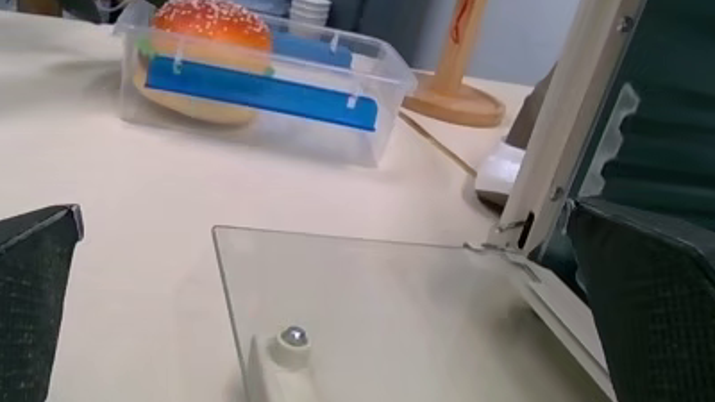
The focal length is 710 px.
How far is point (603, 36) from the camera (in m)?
0.304
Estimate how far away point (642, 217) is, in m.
0.088
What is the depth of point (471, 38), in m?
0.704
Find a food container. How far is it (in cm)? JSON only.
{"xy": [328, 93], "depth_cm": 46.5}
